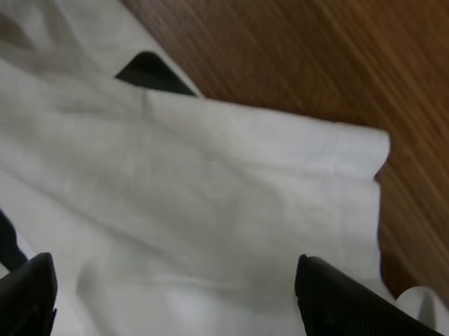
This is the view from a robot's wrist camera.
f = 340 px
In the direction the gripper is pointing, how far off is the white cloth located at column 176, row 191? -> 5.4 cm
